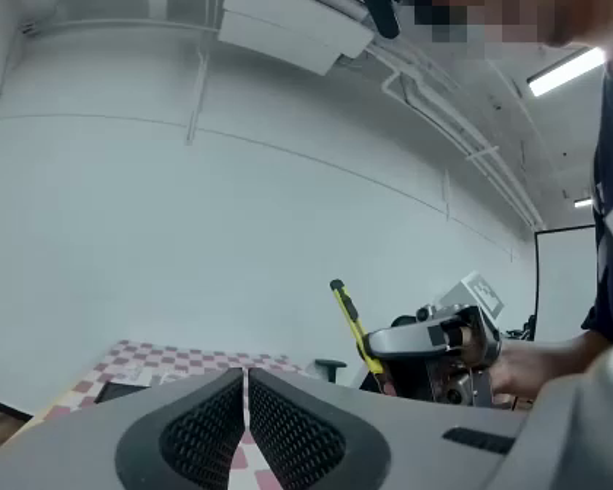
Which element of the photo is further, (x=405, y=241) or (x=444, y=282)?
(x=444, y=282)

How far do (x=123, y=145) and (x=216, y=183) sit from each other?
64.9cm

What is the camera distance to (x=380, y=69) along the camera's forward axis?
179.6cm

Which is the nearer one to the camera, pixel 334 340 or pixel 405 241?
pixel 334 340

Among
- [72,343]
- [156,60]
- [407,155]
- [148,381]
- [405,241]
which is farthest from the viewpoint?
[407,155]

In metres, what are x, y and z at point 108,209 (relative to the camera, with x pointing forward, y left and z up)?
(0.912, 1.089, 0.225)

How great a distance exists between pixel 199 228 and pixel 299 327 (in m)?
0.882

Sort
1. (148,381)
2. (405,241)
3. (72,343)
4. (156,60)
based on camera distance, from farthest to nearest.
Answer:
(405,241) > (156,60) > (72,343) > (148,381)

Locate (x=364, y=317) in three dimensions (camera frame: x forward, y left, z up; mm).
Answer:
(1617, -438, -524)

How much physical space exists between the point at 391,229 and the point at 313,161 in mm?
838

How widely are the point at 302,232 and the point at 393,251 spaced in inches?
32.42

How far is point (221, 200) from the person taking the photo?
4.022 ft

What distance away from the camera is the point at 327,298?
148.6 cm

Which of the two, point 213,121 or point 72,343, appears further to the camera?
point 213,121

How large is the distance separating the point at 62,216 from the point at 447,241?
3183 millimetres

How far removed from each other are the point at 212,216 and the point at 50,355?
4.381ft

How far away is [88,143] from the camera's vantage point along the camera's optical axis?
86.5 cm

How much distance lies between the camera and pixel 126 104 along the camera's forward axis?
0.993 m

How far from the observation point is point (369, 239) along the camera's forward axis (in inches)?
67.28

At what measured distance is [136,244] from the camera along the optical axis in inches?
38.33

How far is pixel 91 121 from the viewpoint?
2.871ft

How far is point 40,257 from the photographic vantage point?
67.3cm

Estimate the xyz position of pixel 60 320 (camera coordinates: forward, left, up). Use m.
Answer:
(0.700, 1.342, -0.425)
